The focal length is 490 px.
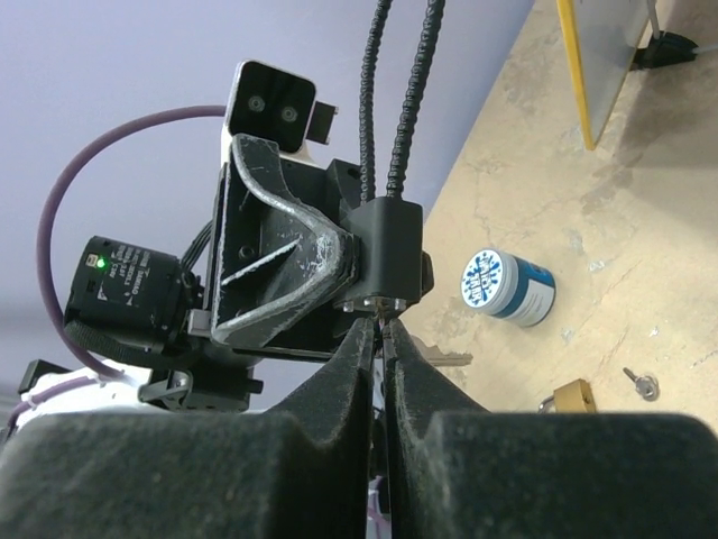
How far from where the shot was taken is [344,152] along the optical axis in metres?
0.699

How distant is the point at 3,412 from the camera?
2.309ft

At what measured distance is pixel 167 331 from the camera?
0.926 feet

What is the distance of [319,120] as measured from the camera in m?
0.283

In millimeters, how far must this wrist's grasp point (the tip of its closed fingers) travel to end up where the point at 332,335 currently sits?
70

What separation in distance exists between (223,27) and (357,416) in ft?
2.073

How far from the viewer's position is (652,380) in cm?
36.1

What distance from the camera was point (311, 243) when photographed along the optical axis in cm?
16.2

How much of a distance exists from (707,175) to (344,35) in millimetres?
460

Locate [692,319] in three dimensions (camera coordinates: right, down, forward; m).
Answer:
(0.248, 0.037, 0.347)

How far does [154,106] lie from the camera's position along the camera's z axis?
613 millimetres

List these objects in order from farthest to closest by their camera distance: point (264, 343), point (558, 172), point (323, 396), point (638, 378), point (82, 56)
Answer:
1. point (82, 56)
2. point (558, 172)
3. point (638, 378)
4. point (264, 343)
5. point (323, 396)

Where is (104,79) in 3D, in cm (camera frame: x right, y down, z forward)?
(-29.8, -22.3, 58.8)

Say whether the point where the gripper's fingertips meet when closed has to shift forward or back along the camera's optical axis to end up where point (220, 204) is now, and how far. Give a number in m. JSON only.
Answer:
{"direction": "forward", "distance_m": 0.086}

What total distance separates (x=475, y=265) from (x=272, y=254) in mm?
336

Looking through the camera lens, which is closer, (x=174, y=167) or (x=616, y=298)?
(x=616, y=298)

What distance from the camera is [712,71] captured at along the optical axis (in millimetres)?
389

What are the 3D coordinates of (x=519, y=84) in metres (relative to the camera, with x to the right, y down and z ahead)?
(0.209, -0.239, 0.624)

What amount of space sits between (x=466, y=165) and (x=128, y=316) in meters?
0.528

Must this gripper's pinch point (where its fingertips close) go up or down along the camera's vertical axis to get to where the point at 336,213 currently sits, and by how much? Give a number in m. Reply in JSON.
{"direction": "up", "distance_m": 0.044}

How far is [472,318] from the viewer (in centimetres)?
57.6

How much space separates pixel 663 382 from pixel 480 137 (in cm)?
42.2

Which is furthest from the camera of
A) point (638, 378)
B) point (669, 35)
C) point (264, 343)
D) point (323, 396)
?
point (669, 35)

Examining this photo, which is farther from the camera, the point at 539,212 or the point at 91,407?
the point at 539,212

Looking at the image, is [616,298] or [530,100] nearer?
[616,298]

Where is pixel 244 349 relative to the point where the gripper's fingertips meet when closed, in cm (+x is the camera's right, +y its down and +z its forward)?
(-5.5, 1.7, 6.1)

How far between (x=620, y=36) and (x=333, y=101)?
386mm
